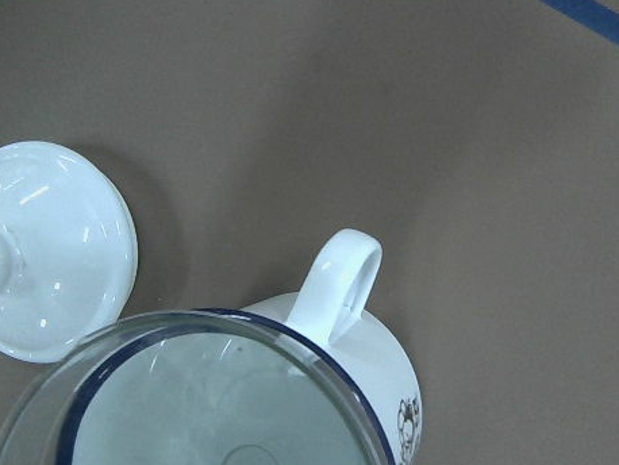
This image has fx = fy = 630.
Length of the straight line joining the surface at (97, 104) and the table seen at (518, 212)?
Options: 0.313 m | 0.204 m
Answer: 0.204 m
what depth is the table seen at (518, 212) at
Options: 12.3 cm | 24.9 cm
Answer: 24.9 cm
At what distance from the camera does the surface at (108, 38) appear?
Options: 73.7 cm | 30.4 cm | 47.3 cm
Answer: 30.4 cm
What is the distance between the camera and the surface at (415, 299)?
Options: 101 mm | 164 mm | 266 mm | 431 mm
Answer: 266 mm
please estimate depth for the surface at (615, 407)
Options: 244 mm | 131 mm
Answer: 244 mm
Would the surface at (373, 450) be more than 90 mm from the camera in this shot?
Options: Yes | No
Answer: Yes
